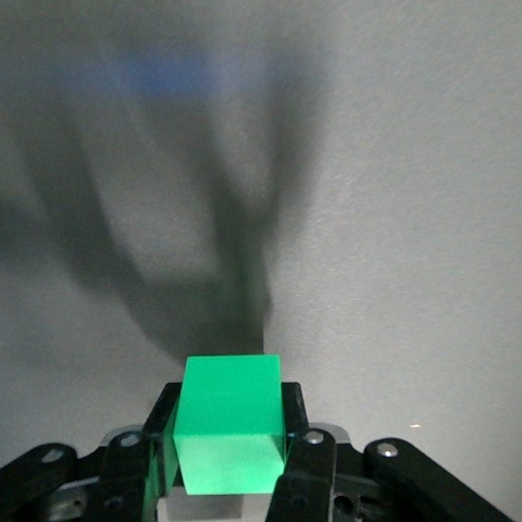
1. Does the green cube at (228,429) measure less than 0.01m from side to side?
No
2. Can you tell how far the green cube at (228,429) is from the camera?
The green cube at (228,429) sits about 12.8cm away.
